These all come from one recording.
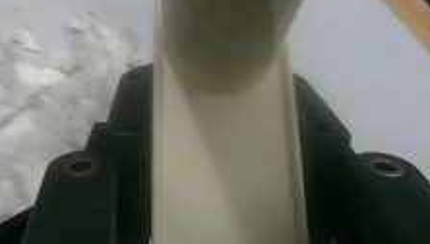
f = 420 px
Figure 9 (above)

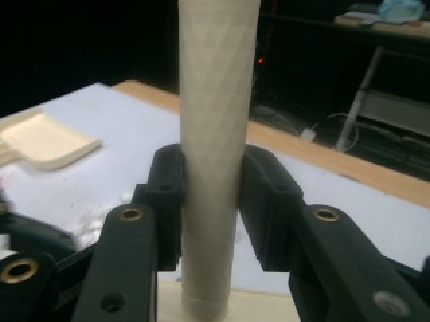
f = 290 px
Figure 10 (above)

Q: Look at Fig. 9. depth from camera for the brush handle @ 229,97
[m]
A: Its depth is about 0.086 meters.
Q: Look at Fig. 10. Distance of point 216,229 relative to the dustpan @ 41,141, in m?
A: It comes to 0.447 meters.
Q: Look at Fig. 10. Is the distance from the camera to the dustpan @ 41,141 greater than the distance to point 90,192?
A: yep
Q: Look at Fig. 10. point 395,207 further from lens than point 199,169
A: yep
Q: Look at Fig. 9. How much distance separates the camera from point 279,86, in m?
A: About 0.089 meters.
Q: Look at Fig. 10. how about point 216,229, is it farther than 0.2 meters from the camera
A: nope
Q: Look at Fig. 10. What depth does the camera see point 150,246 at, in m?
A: Close to 0.061 meters.
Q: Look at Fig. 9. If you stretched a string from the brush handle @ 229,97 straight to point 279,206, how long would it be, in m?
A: Just about 0.024 meters.
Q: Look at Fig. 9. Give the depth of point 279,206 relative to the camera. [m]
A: It's about 0.077 meters away.
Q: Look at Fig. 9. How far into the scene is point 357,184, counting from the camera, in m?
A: Maybe 0.072 meters.
